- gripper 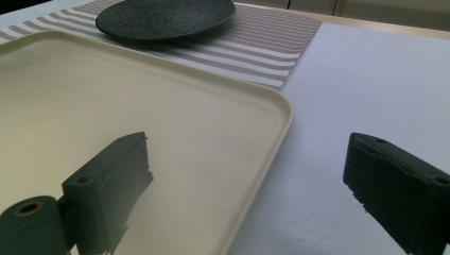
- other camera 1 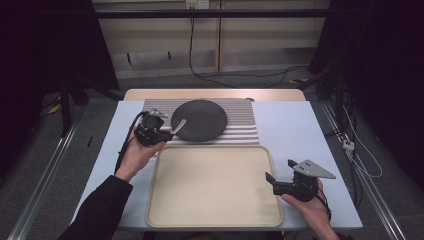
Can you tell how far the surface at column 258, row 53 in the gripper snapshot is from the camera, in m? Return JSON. {"answer_m": 0.285}
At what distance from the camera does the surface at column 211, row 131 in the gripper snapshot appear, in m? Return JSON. {"answer_m": 0.191}
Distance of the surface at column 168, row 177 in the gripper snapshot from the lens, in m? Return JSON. {"answer_m": 0.163}
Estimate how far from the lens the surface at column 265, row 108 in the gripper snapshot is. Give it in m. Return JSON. {"answer_m": 0.206}
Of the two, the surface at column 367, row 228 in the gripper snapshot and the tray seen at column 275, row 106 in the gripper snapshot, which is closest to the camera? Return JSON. {"answer": "surface at column 367, row 228 in the gripper snapshot"}
